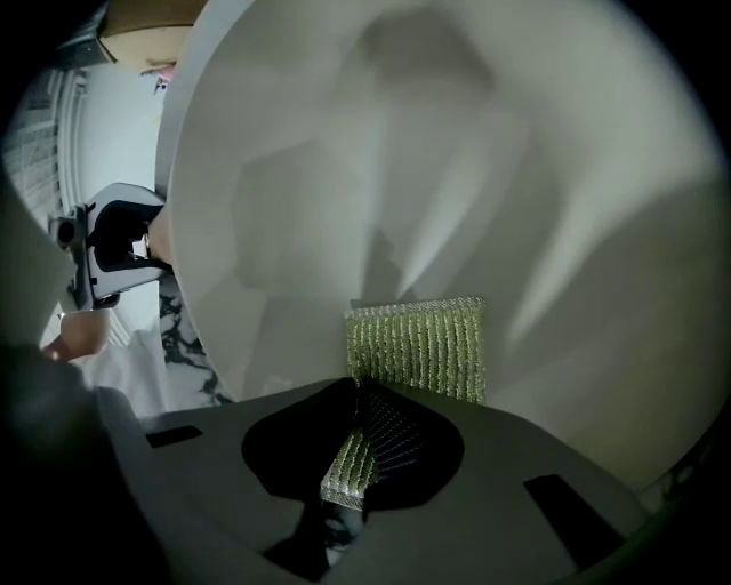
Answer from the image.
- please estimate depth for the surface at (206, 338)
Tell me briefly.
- The camera is 9.2 centimeters from the surface at (206, 338).
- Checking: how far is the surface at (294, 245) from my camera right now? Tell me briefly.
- About 11.6 centimeters from the camera.
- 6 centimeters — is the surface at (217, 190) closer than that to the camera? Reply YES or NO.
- NO
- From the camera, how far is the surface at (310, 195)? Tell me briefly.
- Around 11.3 centimeters.
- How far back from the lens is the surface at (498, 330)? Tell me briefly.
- Its depth is about 8.3 centimeters.
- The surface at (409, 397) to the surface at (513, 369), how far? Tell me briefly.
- That's roughly 6.0 centimeters.
